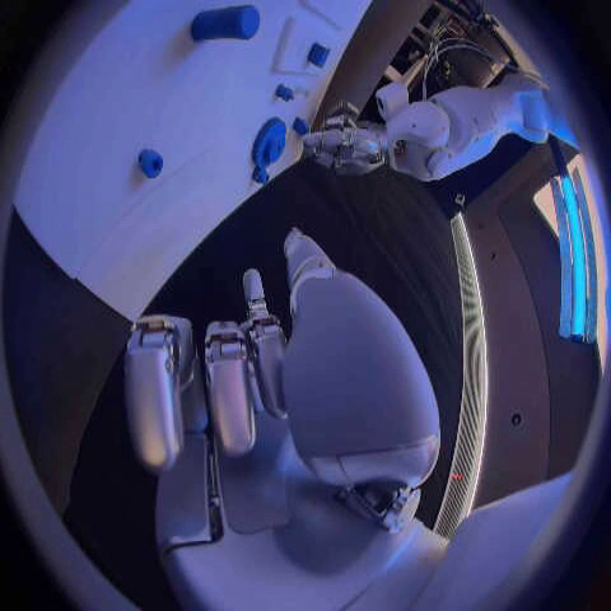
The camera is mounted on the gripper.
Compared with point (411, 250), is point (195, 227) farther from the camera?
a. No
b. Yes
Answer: a. No
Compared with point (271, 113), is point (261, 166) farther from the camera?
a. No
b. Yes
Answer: b. Yes
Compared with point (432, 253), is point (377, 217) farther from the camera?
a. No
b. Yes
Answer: a. No
